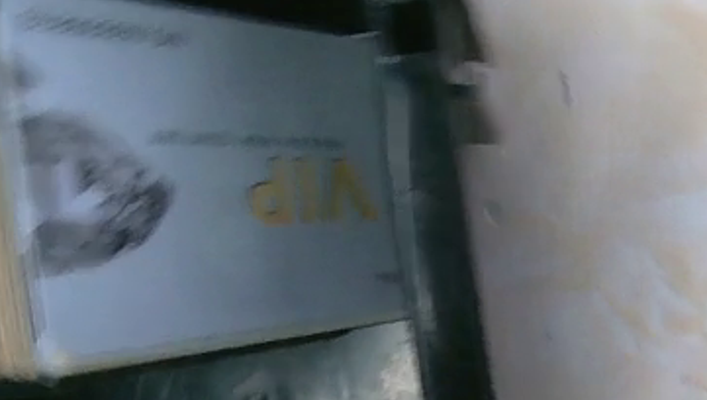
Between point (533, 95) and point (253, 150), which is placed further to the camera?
point (533, 95)

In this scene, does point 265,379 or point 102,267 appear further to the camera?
point 265,379

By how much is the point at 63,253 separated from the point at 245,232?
2.7 centimetres

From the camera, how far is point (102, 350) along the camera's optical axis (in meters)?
0.123

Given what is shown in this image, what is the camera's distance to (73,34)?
0.424ft

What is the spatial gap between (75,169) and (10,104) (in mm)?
11

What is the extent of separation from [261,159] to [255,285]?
0.80 inches

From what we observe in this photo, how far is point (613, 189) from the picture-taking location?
18.4 centimetres

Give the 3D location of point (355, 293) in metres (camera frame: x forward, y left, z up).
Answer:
(0.151, -0.001, -0.016)

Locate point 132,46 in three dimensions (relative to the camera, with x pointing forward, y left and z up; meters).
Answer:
(0.134, 0.030, 0.021)

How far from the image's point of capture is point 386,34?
11.3 cm

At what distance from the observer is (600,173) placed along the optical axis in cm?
18.5

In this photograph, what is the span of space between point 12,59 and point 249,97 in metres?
0.034

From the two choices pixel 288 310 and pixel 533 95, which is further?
pixel 533 95

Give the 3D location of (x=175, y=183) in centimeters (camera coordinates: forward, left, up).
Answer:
(13.3, 2.5, 0.2)

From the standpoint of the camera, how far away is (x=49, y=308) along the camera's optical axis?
4.72 inches

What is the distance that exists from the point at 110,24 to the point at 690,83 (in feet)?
0.387

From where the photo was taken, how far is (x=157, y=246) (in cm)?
13.0

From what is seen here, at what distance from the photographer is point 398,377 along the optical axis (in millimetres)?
186

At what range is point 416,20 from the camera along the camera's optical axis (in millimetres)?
113

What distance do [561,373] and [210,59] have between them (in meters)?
0.099
